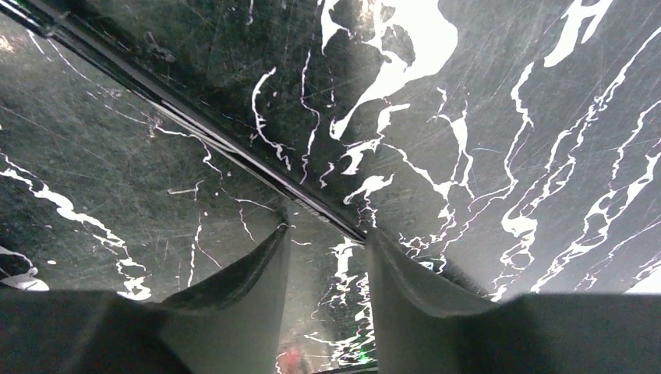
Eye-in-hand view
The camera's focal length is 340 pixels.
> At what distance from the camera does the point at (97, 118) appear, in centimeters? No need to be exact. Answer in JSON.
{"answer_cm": 10}
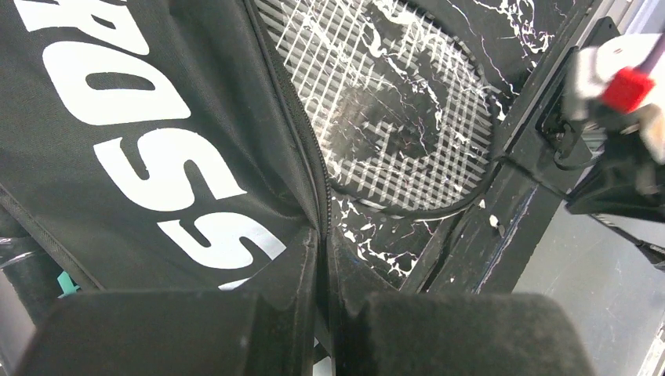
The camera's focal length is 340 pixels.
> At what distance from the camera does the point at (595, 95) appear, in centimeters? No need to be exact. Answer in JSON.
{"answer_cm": 20}
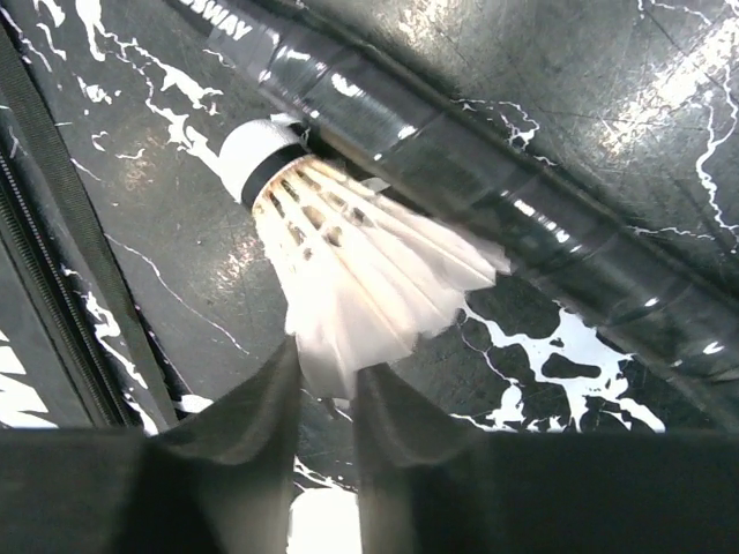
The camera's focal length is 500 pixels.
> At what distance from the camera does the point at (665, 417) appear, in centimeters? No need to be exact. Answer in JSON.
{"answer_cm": 17}
